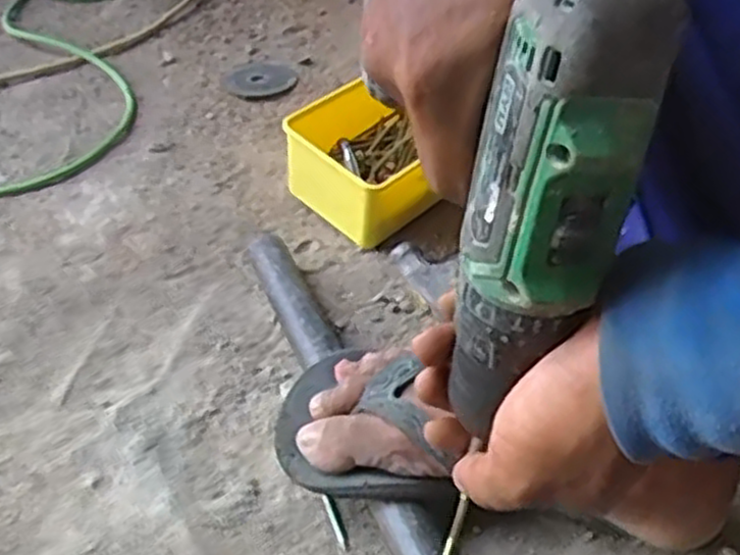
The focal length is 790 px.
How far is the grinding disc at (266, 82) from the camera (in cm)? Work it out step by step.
Opposite edges: (224, 81), (298, 81)
Actual size ≈ 7.8 cm
Apparent size = 298 - 224 = 74 px
Distance = focal length * actual size / apparent size = 790 * 7.8 / 74 = 83.3 cm
